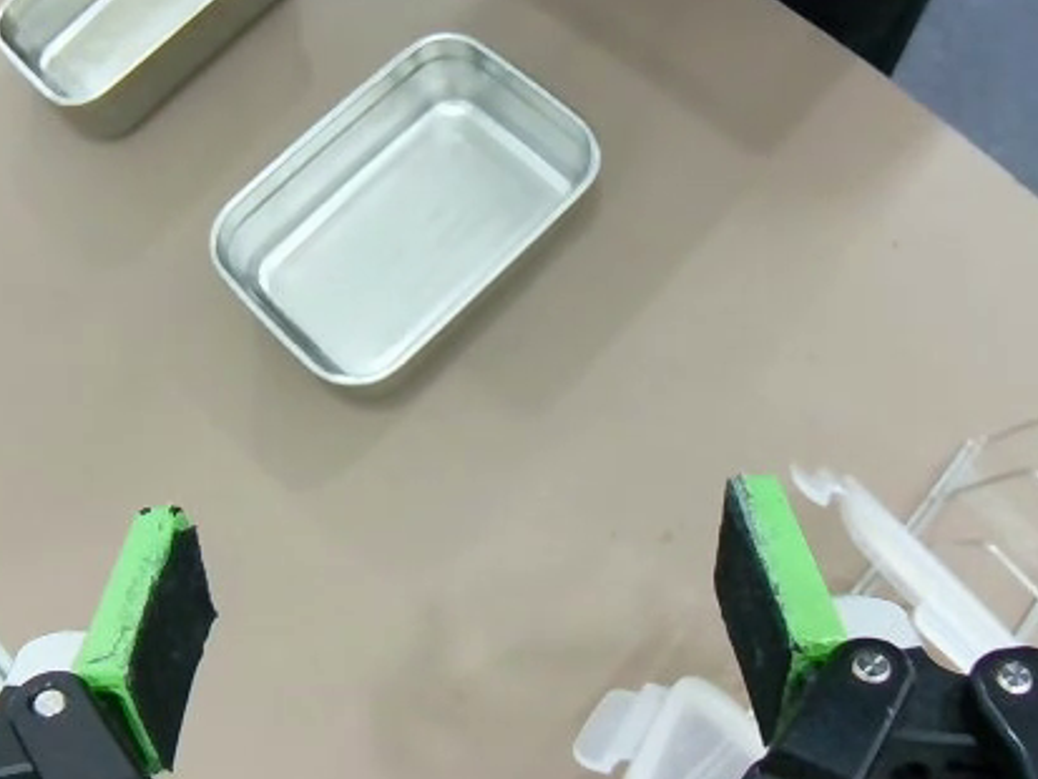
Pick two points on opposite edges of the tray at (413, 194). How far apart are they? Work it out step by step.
Real span: about 19.0 cm
Edge pixels: (271, 327), (532, 80)
Span in pixels = sqrt((532 - 271)^2 + (327 - 80)^2) = 359 px
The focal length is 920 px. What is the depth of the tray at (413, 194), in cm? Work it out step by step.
Distance from the camera = focal length * real span / span in pixels = 920 * 19.0 / 359 = 48.7 cm
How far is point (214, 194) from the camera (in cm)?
52.5
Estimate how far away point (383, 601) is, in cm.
43.5
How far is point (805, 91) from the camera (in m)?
0.513
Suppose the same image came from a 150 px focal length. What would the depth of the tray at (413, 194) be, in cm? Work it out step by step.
Distance from the camera = focal length * real span / span in pixels = 150 * 19.0 / 359 = 7.9 cm
